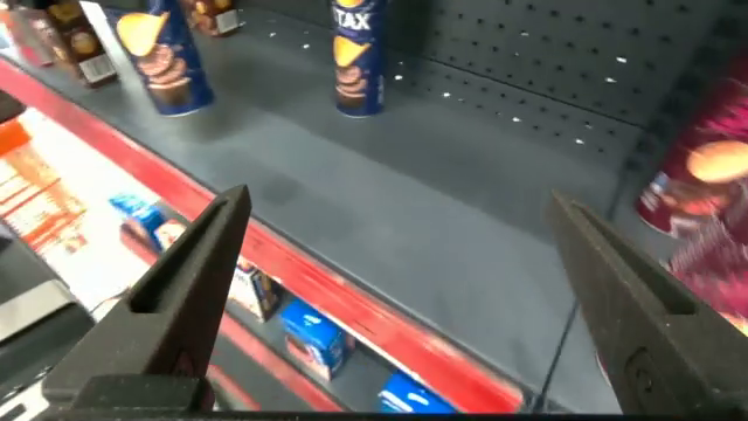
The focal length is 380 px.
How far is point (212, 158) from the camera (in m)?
0.419
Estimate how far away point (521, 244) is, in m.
0.332
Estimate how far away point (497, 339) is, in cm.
27.7
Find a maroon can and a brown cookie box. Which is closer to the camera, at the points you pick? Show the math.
Maroon can: at (692, 191), depth ≈ 30.3 cm
Brown cookie box: at (63, 27), depth ≈ 45.7 cm
Depths: 30.3 < 45.7
Closer: maroon can
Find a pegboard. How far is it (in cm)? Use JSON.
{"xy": [596, 53], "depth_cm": 38.6}
